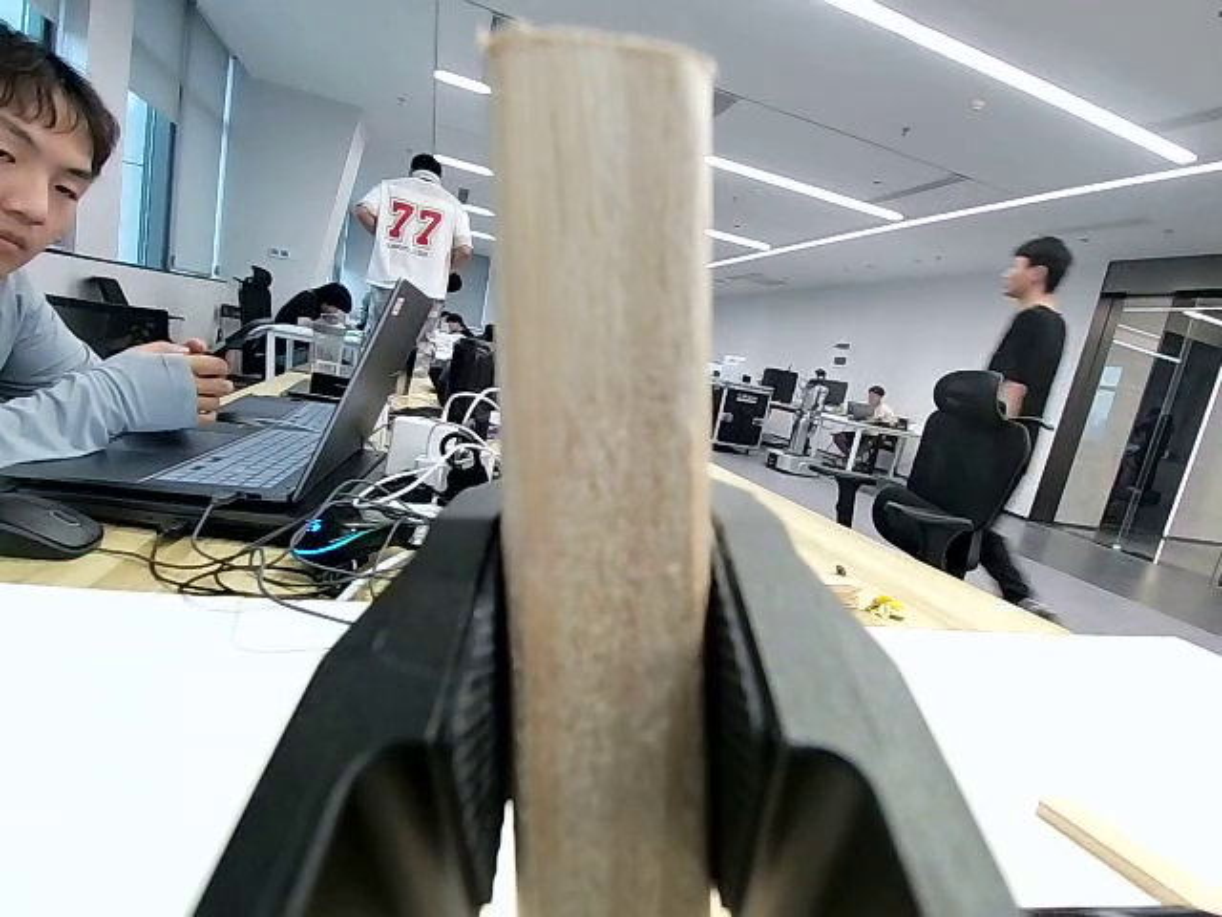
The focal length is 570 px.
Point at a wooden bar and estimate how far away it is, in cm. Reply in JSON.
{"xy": [600, 115], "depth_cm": 5.8}
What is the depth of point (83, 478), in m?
0.465
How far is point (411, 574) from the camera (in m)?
0.067
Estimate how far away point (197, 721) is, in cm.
27.2
